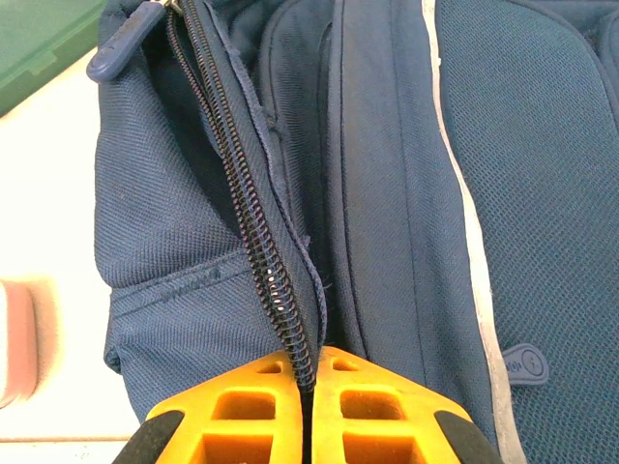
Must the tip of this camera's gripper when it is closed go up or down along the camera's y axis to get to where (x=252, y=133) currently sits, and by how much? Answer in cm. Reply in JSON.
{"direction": "up", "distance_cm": 5.7}

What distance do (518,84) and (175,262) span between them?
0.190 meters

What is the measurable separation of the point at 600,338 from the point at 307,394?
0.459 ft

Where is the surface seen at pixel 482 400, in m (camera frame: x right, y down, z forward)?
(0.059, 0.058, 0.128)

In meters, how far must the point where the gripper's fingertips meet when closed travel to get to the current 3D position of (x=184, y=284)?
0.042

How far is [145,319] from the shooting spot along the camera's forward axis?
0.110 m

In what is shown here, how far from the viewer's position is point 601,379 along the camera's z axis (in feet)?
0.487

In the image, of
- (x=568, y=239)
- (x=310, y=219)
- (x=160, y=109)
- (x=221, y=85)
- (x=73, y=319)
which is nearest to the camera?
(x=221, y=85)

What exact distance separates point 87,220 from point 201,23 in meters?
0.177

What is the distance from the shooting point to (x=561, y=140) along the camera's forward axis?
0.185 m

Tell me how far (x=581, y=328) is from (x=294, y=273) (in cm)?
13.9

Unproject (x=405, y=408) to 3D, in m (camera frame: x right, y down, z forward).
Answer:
(0.017, 0.031, 0.065)

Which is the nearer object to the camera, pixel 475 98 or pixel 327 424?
pixel 327 424

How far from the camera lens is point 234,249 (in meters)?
0.106

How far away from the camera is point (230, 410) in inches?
2.84

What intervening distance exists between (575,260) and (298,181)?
125mm

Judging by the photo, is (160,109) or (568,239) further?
(568,239)

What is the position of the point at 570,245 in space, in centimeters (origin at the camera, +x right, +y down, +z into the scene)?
(11.5, 0.7, 16.5)

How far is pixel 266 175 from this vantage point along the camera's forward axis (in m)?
0.087

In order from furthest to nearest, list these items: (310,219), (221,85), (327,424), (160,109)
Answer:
(310,219), (160,109), (221,85), (327,424)

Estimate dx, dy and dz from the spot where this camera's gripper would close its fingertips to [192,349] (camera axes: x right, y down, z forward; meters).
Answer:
(-0.033, 0.000, 0.012)

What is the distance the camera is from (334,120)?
14.0cm

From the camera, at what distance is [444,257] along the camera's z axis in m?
0.140

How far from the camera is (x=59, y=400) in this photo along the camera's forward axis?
0.208 meters

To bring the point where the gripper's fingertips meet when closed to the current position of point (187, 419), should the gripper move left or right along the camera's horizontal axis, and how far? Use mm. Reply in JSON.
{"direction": "left", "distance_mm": 20}

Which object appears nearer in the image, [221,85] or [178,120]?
[221,85]

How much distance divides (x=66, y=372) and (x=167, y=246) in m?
0.162
